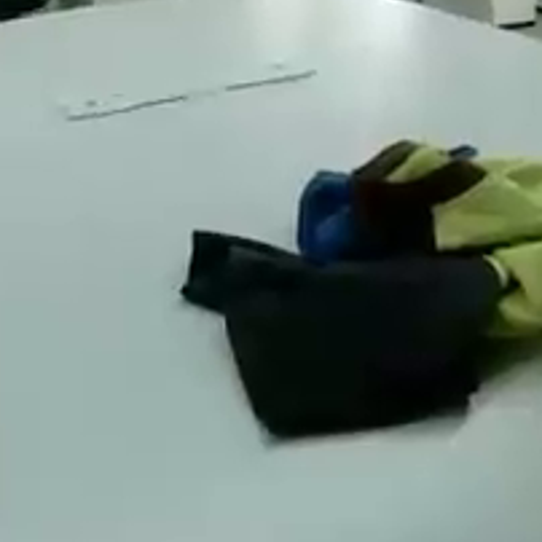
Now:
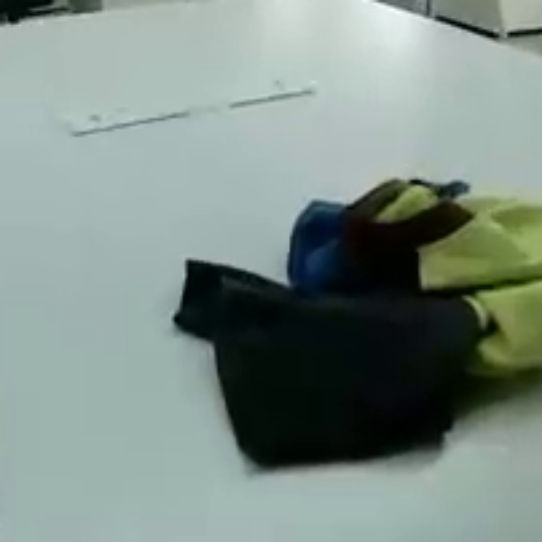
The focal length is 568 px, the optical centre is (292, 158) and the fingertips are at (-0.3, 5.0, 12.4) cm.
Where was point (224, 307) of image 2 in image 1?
[234, 277]
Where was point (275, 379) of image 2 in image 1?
[288, 349]
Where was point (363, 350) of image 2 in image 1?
[380, 312]
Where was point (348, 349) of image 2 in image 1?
[365, 312]
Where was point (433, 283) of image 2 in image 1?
[449, 242]
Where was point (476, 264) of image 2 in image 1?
[492, 221]
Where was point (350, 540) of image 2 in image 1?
[374, 513]
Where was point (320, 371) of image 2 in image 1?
[336, 337]
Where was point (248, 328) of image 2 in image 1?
[261, 295]
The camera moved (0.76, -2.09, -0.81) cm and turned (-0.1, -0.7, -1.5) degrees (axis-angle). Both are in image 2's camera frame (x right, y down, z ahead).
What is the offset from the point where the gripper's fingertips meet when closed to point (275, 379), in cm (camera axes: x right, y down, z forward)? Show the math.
In image 1: (288, 349)
Lens distortion: too large to triangulate
Depth ≈ 27.1 cm
Right of the camera ≈ -0.9 cm
Down from the camera ≈ 11.2 cm
From the fingertips = (right, down, depth) - fingertips = (-0.9, 11.2, 27.1) - (-0.3, 5.0, 12.4) = (-0.6, 6.2, 14.7) cm
Would the fingertips close on that exact spot? no
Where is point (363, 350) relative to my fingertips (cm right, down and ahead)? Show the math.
In image 1: (380, 312)
Lens distortion: too large to triangulate
Depth ≈ 27.2 cm
Right of the camera ≈ 3.6 cm
Down from the camera ≈ 9.6 cm
From the fingertips = (right, down, depth) - fingertips = (3.6, 9.6, 27.2) - (-0.3, 5.0, 12.4) = (3.9, 4.6, 14.8) cm
Would the fingertips close on that exact spot? no
